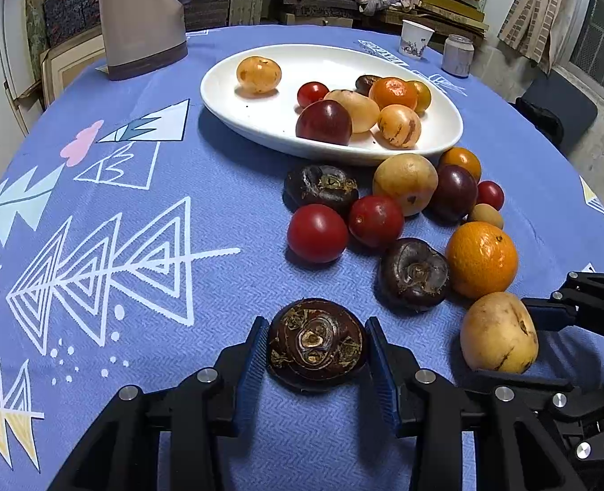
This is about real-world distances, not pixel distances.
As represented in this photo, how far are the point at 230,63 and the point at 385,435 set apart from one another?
345mm

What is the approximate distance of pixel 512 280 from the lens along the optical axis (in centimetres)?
12.0

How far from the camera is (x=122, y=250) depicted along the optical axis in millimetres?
145

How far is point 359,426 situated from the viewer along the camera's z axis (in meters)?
0.102

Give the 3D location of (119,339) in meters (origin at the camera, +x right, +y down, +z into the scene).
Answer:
(-0.096, 0.048, 0.114)

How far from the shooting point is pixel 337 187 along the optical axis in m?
0.159

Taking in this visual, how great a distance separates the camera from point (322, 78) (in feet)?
0.955

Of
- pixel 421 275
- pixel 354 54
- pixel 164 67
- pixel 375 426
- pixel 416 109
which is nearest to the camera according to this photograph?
pixel 375 426

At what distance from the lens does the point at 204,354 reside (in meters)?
0.117

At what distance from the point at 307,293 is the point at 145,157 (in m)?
0.179

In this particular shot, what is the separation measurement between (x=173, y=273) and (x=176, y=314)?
0.024 meters

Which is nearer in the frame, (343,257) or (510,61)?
(343,257)

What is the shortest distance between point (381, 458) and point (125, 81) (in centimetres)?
54.3

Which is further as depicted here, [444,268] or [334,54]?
[334,54]

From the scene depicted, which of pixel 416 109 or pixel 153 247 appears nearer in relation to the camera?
pixel 153 247

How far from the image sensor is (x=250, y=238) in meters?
0.157

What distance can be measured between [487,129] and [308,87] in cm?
26.5

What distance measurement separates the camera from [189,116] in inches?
9.32

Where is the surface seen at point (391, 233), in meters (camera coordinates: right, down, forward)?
(0.048, -0.007, 0.142)

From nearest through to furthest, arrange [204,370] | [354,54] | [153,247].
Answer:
[204,370] → [153,247] → [354,54]

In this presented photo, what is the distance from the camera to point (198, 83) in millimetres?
289

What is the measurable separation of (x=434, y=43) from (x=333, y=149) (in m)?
1.630

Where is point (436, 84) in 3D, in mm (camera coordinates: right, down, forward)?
(225, -279, 369)
